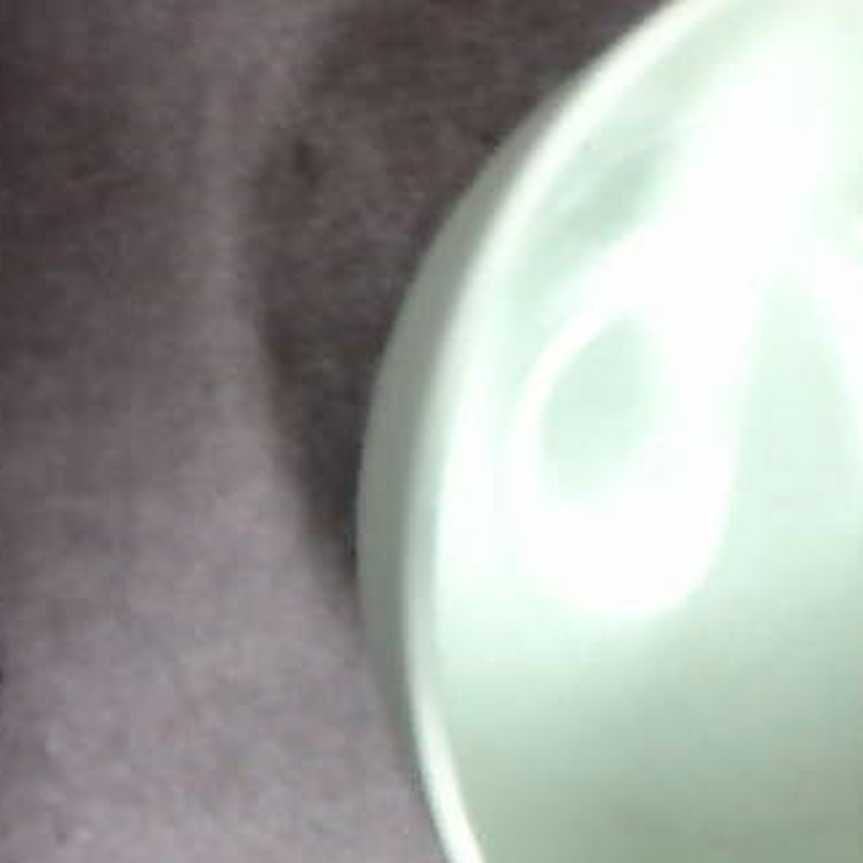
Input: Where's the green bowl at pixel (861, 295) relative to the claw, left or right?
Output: Right
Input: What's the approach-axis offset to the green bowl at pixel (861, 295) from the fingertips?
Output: About 80 millimetres
